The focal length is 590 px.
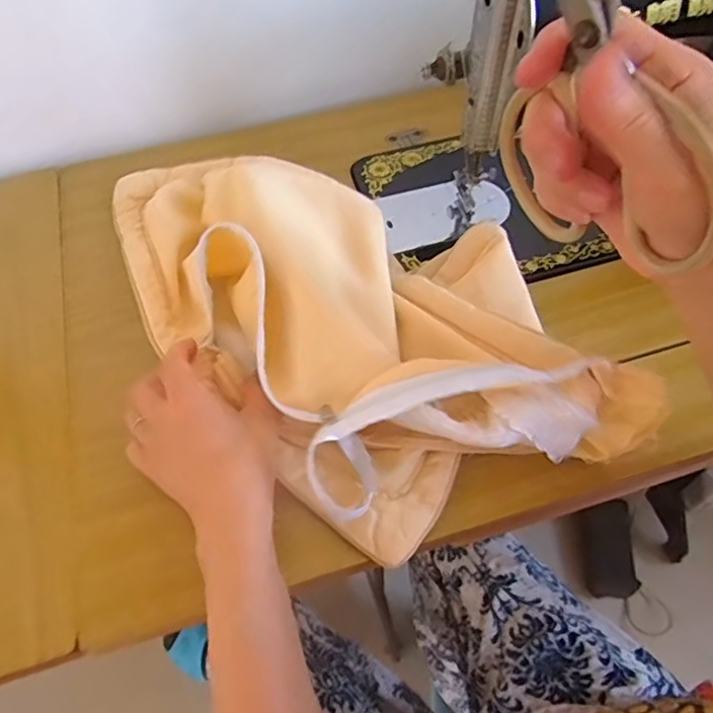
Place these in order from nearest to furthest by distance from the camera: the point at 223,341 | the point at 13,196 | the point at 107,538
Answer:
the point at 107,538, the point at 223,341, the point at 13,196

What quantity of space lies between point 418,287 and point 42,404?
279 mm

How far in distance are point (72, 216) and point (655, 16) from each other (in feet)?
1.538

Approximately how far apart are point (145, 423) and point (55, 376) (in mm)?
121

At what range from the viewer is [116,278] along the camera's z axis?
467 mm

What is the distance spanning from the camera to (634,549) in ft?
3.584

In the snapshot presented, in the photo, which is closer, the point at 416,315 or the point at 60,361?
the point at 416,315

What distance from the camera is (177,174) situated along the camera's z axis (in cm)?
50.1

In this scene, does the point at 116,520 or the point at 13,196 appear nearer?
the point at 116,520

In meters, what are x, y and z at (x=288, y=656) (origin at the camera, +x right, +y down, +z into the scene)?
(-0.035, 0.156, 0.308)

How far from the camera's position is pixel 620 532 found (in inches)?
43.30

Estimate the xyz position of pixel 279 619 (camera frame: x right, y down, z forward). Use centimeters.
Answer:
(-4.1, 13.8, 31.1)

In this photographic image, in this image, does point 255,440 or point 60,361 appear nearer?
point 255,440

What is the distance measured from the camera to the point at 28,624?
0.340 metres

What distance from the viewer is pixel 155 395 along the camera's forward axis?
360 mm

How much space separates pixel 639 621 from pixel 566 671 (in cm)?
61.0

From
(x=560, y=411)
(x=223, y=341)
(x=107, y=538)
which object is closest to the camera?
(x=560, y=411)

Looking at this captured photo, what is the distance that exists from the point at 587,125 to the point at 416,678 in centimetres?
97.0

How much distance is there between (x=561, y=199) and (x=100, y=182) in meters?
0.438

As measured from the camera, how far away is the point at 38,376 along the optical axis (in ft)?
1.419

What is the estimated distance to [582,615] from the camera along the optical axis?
0.563 m

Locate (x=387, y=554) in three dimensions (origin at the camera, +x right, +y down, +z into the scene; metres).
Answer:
(0.018, 0.114, 0.341)

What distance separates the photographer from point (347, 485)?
361 mm
